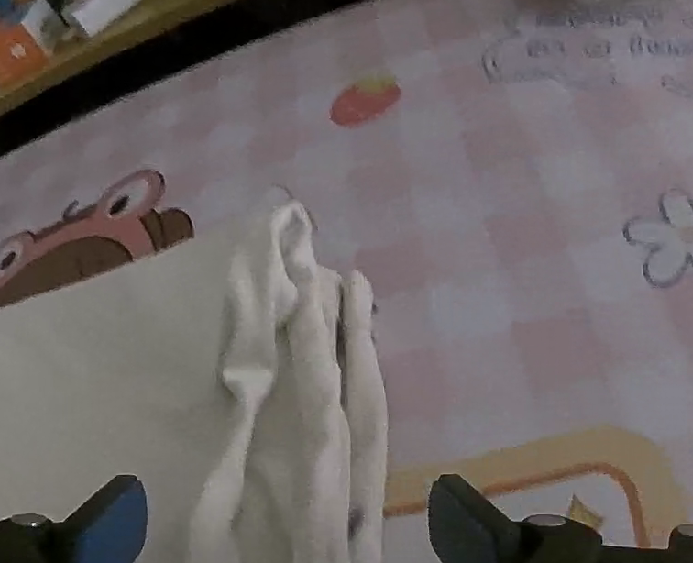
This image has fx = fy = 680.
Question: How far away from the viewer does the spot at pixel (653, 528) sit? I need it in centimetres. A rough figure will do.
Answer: 16 centimetres

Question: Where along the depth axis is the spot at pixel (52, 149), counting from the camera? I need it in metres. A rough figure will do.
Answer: 0.45 metres

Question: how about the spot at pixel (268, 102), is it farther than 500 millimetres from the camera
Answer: no

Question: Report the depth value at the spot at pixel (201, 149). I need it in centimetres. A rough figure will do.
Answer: 36 centimetres

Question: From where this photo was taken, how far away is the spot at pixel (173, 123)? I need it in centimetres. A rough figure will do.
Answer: 40 centimetres

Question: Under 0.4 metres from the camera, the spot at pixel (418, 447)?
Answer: yes

